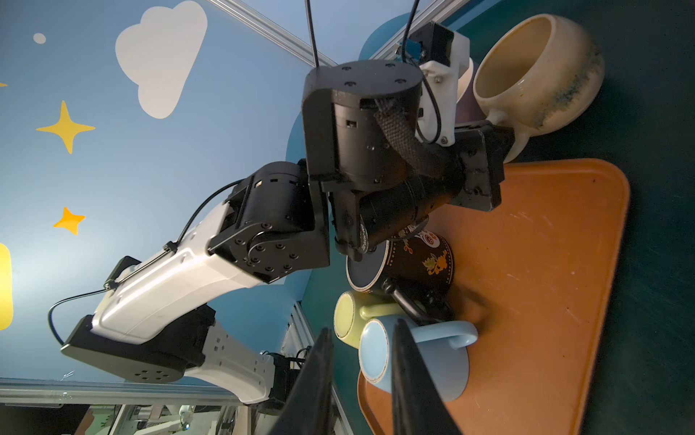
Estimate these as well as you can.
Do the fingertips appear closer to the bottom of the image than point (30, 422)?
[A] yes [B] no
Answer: [B] no
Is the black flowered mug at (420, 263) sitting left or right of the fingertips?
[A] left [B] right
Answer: [B] right
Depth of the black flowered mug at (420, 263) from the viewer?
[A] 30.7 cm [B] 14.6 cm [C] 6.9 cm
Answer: [A] 30.7 cm
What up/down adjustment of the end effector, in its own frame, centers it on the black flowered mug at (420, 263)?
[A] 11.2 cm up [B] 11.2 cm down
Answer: [B] 11.2 cm down
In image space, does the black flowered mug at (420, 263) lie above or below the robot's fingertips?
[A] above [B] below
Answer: [A] above
